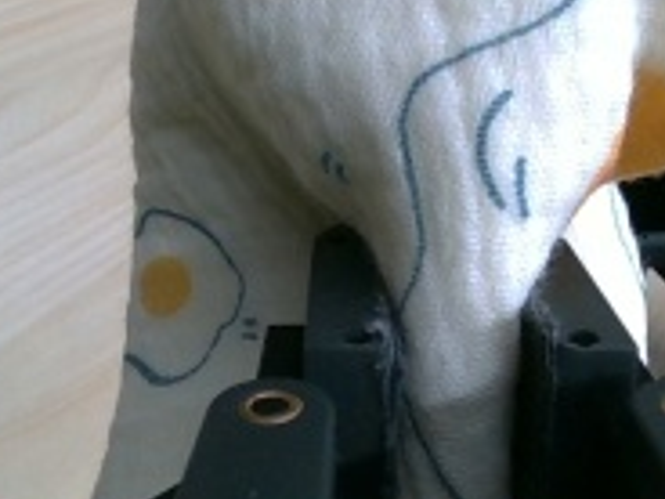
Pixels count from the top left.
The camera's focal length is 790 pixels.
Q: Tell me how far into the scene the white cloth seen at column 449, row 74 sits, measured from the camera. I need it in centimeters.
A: The white cloth seen at column 449, row 74 sits about 8.4 cm away.
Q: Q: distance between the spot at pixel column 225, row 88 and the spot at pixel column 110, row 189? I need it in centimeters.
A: Around 25.8 cm.
